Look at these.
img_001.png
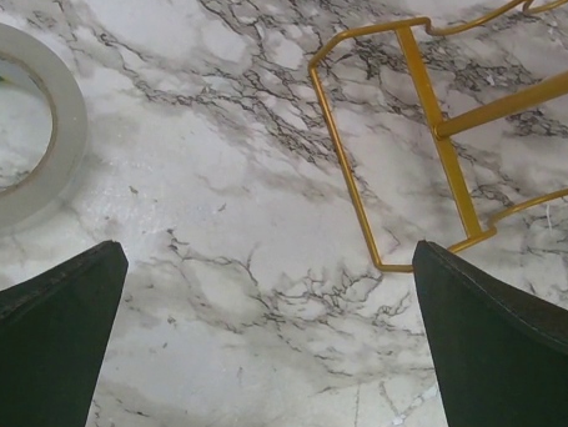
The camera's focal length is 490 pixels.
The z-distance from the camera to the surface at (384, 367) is 33.6 cm.
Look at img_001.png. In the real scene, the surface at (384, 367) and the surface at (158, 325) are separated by 15.4 cm, point to point.
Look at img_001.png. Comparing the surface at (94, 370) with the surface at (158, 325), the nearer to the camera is the surface at (94, 370).
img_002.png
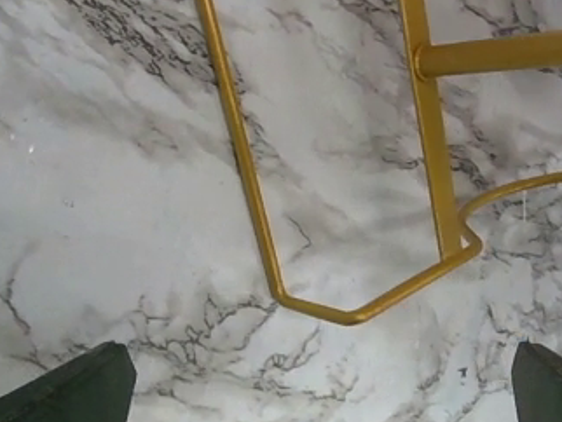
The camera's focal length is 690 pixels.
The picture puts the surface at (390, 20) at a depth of 28.8 cm.
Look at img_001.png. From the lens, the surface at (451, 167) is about 31.1 cm away.
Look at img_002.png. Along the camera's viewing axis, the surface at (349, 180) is 28.0 cm out.
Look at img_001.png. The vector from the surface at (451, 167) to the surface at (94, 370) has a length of 25.1 cm.
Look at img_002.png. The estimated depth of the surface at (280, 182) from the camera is 26.1 cm.
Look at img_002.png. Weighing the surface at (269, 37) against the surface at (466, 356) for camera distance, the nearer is the surface at (269, 37).
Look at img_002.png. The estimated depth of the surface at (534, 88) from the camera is 34.6 cm.
